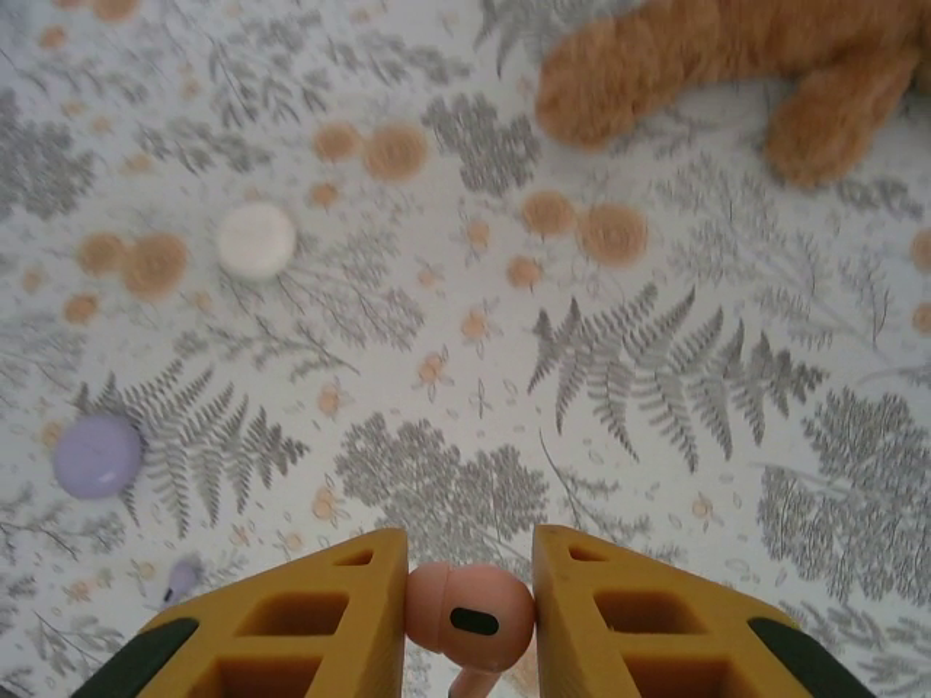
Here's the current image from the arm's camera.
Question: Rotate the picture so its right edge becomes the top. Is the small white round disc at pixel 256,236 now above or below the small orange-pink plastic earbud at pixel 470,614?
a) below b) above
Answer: a)

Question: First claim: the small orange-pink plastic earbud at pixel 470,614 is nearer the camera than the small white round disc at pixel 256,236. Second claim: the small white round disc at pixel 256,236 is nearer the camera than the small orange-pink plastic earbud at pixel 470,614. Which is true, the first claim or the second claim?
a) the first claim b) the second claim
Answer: a)

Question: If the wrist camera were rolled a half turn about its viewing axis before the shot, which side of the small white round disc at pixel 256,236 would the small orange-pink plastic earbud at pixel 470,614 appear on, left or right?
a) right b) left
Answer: b)

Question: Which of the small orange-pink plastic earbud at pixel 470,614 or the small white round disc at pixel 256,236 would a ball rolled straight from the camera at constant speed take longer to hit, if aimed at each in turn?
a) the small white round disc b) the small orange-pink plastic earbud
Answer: a)

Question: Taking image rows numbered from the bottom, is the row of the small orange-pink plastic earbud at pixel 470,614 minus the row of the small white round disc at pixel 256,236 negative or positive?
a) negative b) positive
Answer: a)

